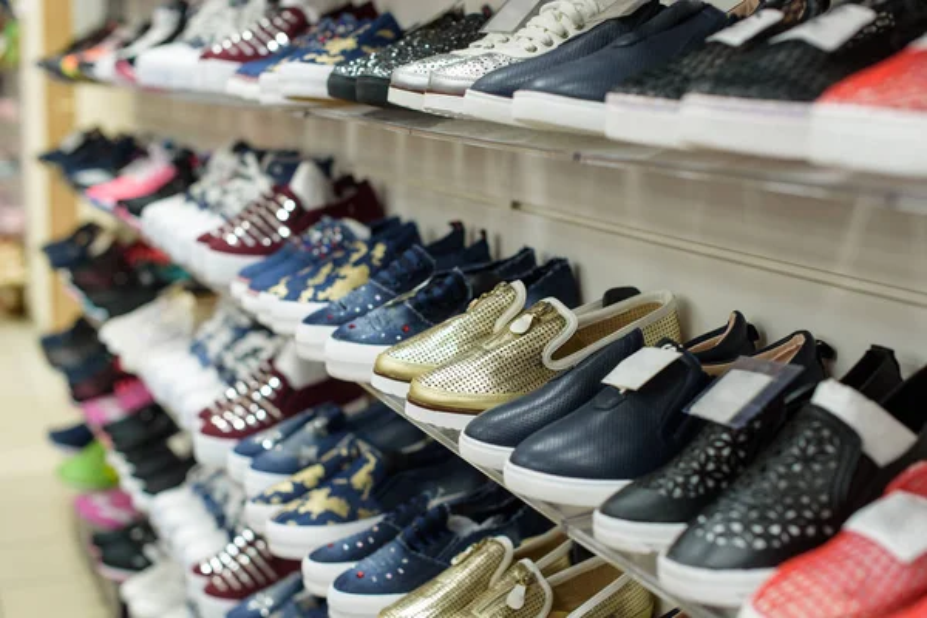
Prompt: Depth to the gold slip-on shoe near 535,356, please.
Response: Its depth is about 4.7ft.

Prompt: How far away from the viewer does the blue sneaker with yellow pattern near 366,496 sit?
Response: Close to 5.6ft.

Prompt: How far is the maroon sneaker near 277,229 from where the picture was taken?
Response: The depth is 6.4ft.

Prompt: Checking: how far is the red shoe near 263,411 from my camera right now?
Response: 6.5ft or so.

